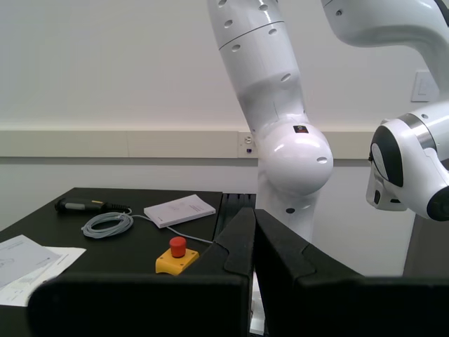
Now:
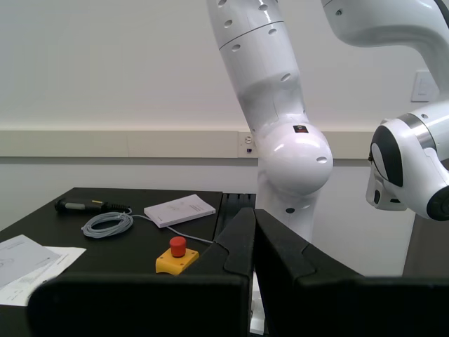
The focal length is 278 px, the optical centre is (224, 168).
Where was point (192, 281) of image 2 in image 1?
on the gripper
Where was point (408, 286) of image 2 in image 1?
on the gripper
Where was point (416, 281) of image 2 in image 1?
on the gripper
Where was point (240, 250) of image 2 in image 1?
on the gripper
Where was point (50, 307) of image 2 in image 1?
on the gripper
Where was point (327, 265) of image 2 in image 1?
on the gripper
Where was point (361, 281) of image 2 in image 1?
on the gripper
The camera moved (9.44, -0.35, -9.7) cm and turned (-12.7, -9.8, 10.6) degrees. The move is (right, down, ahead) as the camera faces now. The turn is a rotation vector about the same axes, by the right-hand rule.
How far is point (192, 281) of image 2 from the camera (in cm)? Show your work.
Same point in image 1: it moves with the camera, so can't triangulate
Depth ≈ 3.7 cm
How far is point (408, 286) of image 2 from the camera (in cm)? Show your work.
Same point in image 1: it moves with the camera, so can't triangulate
Depth ≈ 3.6 cm
